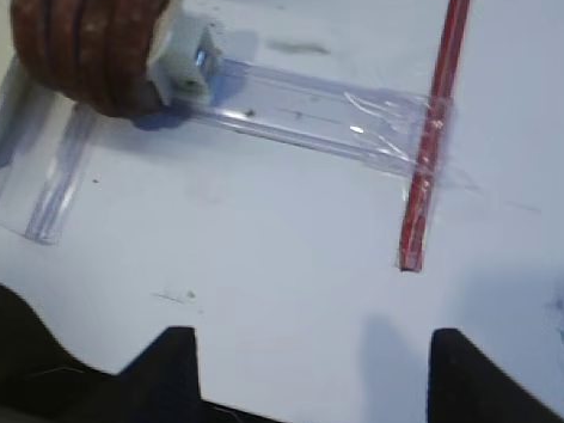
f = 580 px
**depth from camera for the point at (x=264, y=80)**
12 inches

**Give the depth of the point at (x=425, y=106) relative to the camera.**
11 inches

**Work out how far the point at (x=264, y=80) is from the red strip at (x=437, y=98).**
3 inches

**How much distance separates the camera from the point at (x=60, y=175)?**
11 inches

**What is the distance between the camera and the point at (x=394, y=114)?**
11 inches

